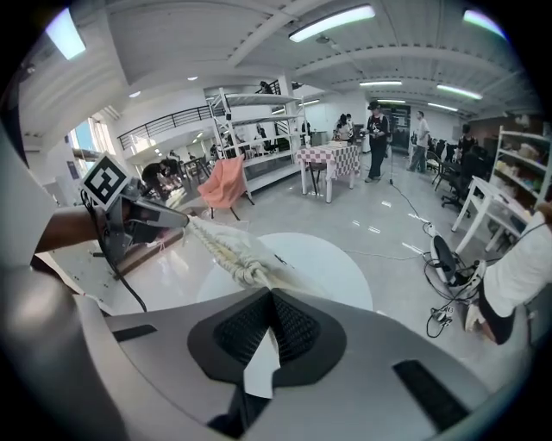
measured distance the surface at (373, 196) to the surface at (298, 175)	1.8 m
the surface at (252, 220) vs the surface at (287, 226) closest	the surface at (287, 226)
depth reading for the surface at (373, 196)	1.8 m
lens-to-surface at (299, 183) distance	2.6 m
